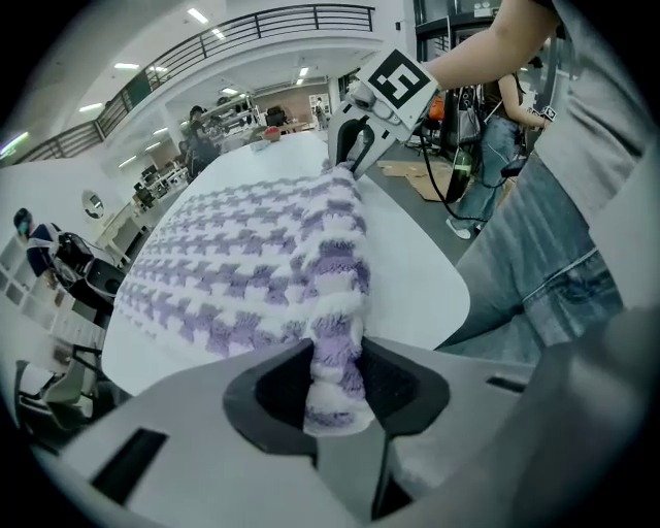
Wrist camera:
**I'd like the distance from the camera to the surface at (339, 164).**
around 23 centimeters

